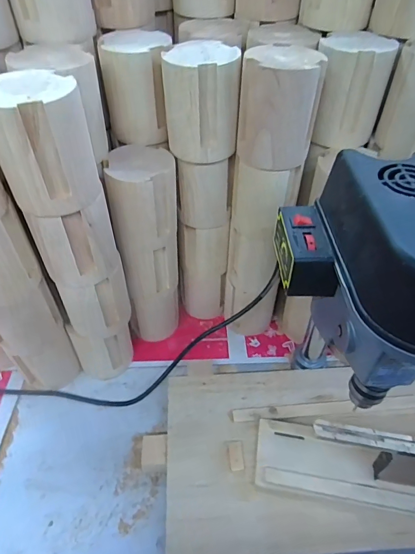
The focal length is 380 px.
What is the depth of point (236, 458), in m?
0.445
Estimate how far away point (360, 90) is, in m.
0.388
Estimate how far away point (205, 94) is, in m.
0.373
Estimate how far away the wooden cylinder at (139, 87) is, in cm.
42.9
